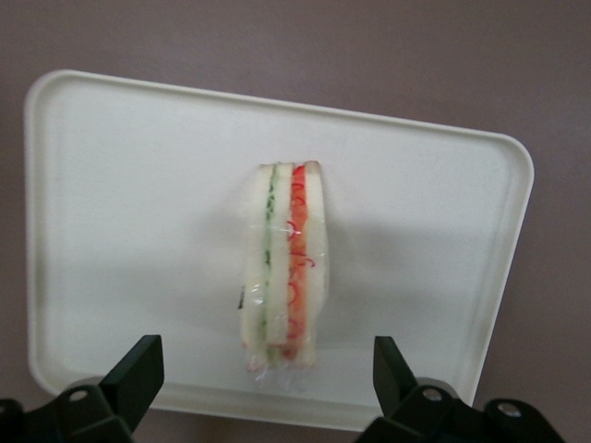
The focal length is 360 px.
(1) In this image, which is closer: the sandwich located at (283, 268) or the cream tray located at (138, 203)?
Solution: sandwich
(2) Depth order question: does point (486, 405) come after point (199, 199) going away from the camera? True or false?
Solution: False.
(3) How far does the camera sit from point (552, 194) in metres? Digits only.
Solution: 0.283
